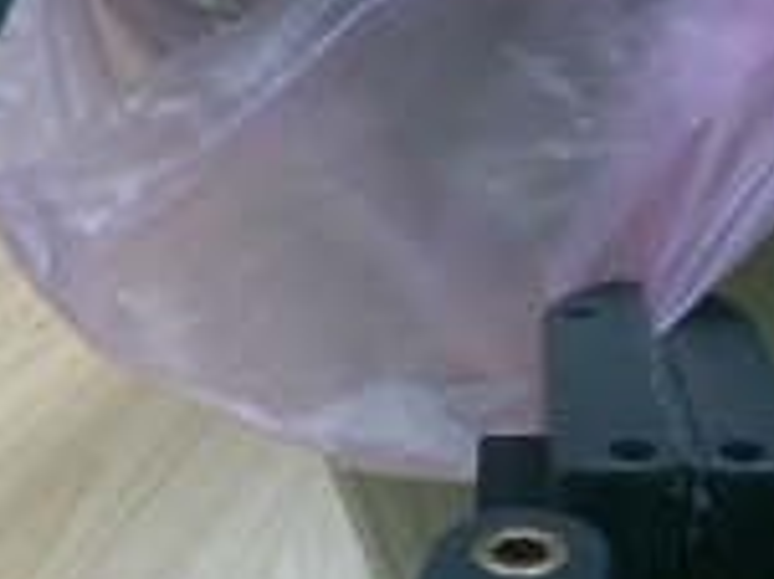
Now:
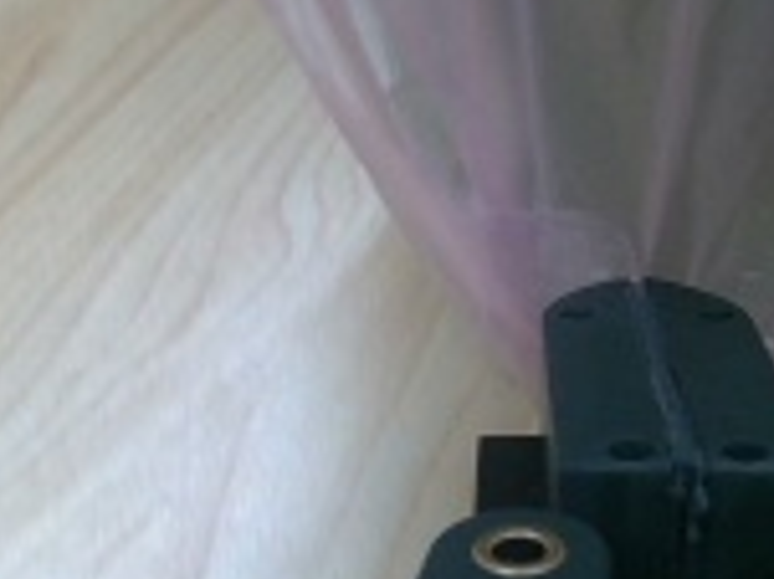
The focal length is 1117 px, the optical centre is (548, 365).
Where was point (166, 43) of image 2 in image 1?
[181, 453]
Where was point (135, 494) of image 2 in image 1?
out of view
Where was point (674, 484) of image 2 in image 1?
on the gripper
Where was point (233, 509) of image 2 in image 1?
out of view
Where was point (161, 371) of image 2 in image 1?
out of view
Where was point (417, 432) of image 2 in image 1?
out of view
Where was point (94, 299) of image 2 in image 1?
out of view
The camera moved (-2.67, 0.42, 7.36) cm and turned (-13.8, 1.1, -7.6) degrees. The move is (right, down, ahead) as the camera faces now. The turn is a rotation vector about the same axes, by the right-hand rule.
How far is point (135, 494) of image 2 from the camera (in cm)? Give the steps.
Same point in image 1: out of view, so can't triangulate
Depth ≈ 18.0 cm
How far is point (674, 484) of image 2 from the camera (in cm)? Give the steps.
Same point in image 1: it moves with the camera, so can't triangulate
Depth ≈ 8.7 cm
